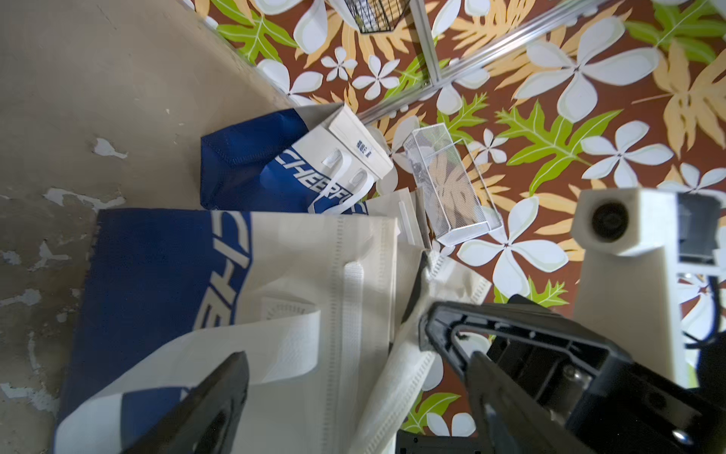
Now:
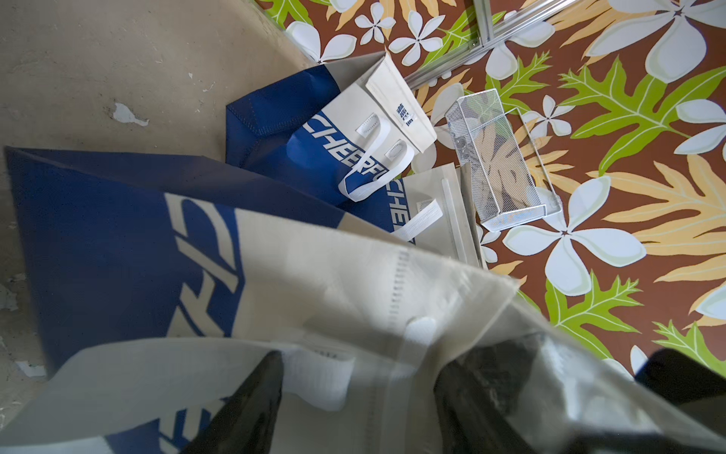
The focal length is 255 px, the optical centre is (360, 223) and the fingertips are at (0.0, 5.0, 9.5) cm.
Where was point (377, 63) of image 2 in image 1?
[338, 110]
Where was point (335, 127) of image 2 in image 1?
[304, 160]
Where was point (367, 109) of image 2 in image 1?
[331, 145]
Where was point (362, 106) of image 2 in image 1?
[327, 143]
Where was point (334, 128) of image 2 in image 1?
[302, 160]
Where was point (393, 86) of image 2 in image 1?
[352, 127]
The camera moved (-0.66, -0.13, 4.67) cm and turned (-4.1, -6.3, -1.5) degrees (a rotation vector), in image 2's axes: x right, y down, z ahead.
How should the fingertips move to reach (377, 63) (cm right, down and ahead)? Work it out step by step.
Same point in image 1: (338, 110)
Lens distortion: small
With the camera's turn undone = (338, 110) rotated by (4.1, 6.3, 1.5) degrees = (369, 88)
Disparity in y = 88 - 63 = 25 px
Pixels from centre = 88 - 223 = -135 px
Depth = (focal length × move down - pixels from centre × move ahead) / disparity = (255 × (-0.13) - (-135) × 4.67) / 25 = (-33.15 - (-630.45)) / 25 = 597.3 / 25 = 23.9 cm
Right of the camera ≈ 1.6 cm
Down from the camera ≈ -14.0 cm
From the fingertips = (right, down, depth) - fingertips = (1.6, -14.0, 23.9) - (0.0, 5.0, 9.5) = (1.6, -19.0, 14.4) cm
Is that point where the fingertips would close? no
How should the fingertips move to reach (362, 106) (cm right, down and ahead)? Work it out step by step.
Same point in image 1: (327, 143)
Lens distortion: small, but non-square pixels can throw off triangulation
Estimated depth ≈ 27.8 cm
Right of the camera ≈ 0.3 cm
Down from the camera ≈ -11.9 cm
From the fingertips = (right, down, depth) - fingertips = (0.3, -11.9, 27.8) - (0.0, 5.0, 9.5) = (0.3, -16.9, 18.3) cm
Is that point where the fingertips would close? no
